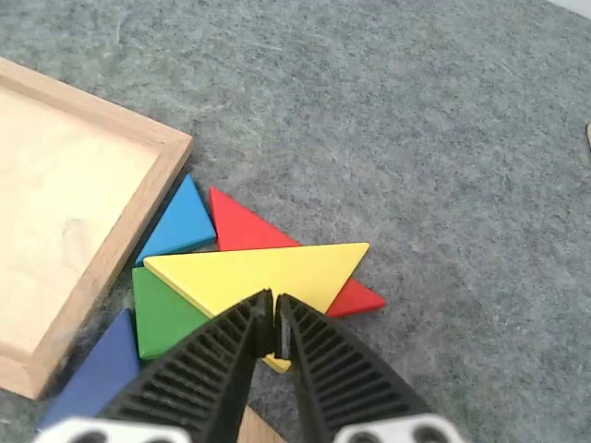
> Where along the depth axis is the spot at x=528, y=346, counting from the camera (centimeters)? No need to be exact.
20 centimeters
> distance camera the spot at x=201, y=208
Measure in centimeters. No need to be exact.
19 centimeters
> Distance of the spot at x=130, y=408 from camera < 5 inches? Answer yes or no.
yes
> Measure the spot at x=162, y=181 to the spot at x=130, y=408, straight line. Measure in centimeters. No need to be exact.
13 centimeters
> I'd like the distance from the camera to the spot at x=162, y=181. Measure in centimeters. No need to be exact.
19 centimeters
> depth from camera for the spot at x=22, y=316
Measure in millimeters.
162 millimeters
